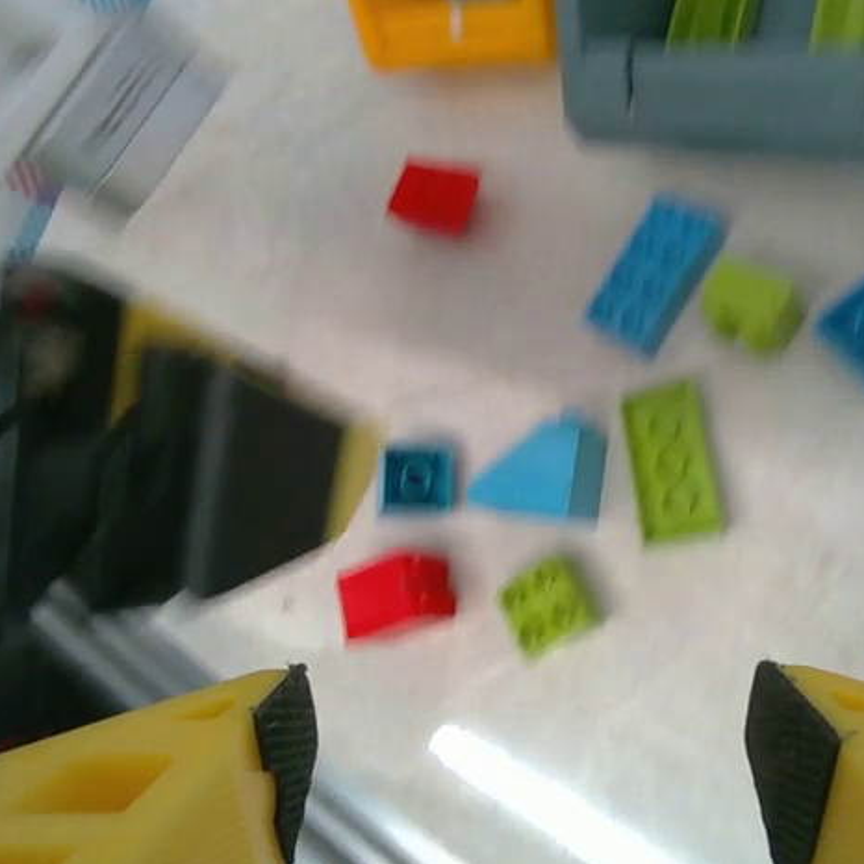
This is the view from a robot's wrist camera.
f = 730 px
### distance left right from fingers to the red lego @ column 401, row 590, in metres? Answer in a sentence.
To be in line with the red lego @ column 401, row 590, the fingertips should slide 0.052 m left.

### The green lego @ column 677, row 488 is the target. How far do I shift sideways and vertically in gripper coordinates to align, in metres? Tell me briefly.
Move the gripper 0.060 m right and 0.075 m down.

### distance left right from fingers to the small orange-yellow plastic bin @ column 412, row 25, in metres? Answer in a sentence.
To be in line with the small orange-yellow plastic bin @ column 412, row 25, the fingertips should slide 0.059 m left.

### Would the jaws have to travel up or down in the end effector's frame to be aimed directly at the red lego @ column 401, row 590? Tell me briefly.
It's down.

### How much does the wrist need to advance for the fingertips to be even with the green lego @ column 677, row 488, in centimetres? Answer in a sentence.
The approach depth from the fingertips to the green lego @ column 677, row 488 is about 18.0 cm.

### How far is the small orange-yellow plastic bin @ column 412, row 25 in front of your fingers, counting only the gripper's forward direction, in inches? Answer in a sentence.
To be level with the small orange-yellow plastic bin @ column 412, row 25, the gripper must still advance 14.4 in.

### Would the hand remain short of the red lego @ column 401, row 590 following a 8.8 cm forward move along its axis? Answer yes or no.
yes

